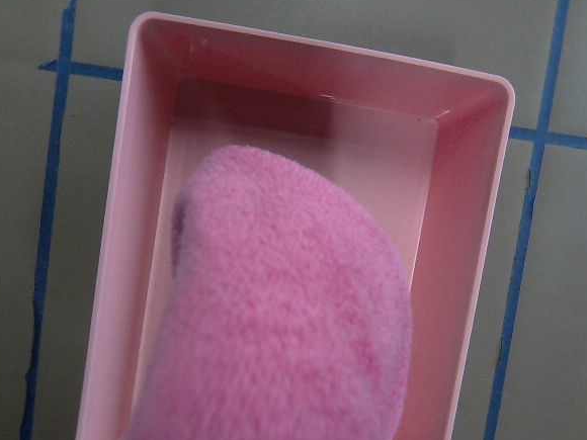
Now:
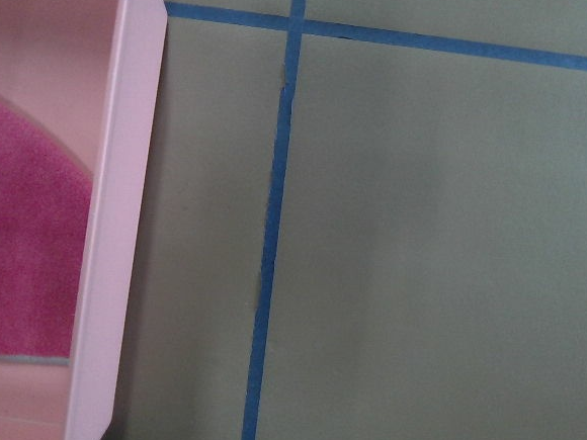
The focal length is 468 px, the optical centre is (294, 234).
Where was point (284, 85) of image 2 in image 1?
[529, 186]
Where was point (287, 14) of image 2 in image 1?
[535, 127]
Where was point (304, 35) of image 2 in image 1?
[546, 145]
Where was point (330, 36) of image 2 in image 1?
[567, 146]
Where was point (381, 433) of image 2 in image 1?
out of view
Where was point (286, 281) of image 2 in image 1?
[521, 342]
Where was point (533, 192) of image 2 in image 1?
out of view
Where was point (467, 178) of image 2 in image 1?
out of view
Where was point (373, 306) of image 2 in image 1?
[585, 361]
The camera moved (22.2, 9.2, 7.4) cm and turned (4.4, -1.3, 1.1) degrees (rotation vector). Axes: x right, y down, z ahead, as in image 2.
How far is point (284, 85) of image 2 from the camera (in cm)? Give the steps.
Same point in image 1: (529, 186)
Lens distortion: small
With the camera's turn undone = (529, 186) rotated by (-4.4, 1.3, -1.1) degrees = (541, 217)
Shift in x = 541 - 284 = 257 px
Pixels from centre = 541 - 294 = 247 px
Depth = (focal length * move right - pixels from centre * move ahead) / shift = (468 * 22.2 - 247 * 7.4) / 257 = (10389.6 - 1827.8) / 257 = 8561.8 / 257 = 33.3 cm
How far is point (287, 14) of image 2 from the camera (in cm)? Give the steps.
Same point in image 1: (535, 127)
Lens distortion: small
With the camera's turn undone = (535, 127) rotated by (-4.4, 1.3, -1.1) degrees = (543, 159)
Shift in x = 543 - 287 = 256 px
Pixels from centre = 543 - 294 = 249 px
Depth = (focal length * move right - pixels from centre * move ahead) / shift = (468 * 22.2 - 249 * 7.4) / 256 = (10389.6 - 1842.6) / 256 = 8547 / 256 = 33.4 cm
